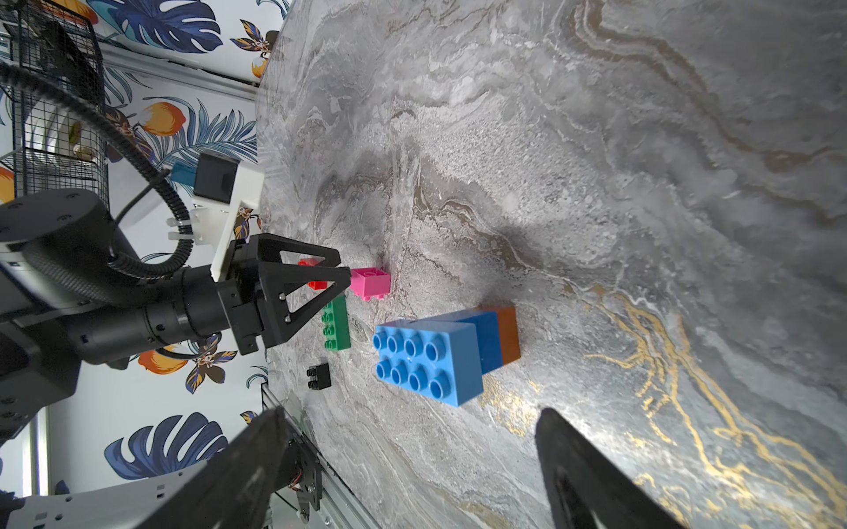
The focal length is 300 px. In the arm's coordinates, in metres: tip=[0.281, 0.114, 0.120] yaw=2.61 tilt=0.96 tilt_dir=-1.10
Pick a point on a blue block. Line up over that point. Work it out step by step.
Blue block: at (428, 351)
Where the gripper would land: (570, 354)
Offset right in the picture ≈ -0.032 m
Offset up in the picture ≈ 0.009 m
Picture right, in the arm's axes = (cos(yaw), sin(yaw)) = (cos(2.61), sin(2.61)) = (-0.862, 0.507)
Picture up, in the arm's axes = (-sin(yaw), cos(yaw)) = (-0.507, -0.862)
Move = offset right × picture right + offset up × picture up = -0.032 × (-0.862, 0.507) + 0.009 × (-0.507, -0.862) = (0.023, -0.024) m
Goal = tip + move = (0.281, 0.114) + (0.023, -0.024) = (0.304, 0.090) m
Length of the move = √(0.023² + (-0.024)²) = 0.033 m
Lined up before the move (within 0.02 m)? 0.033 ≥ 0.02, so no
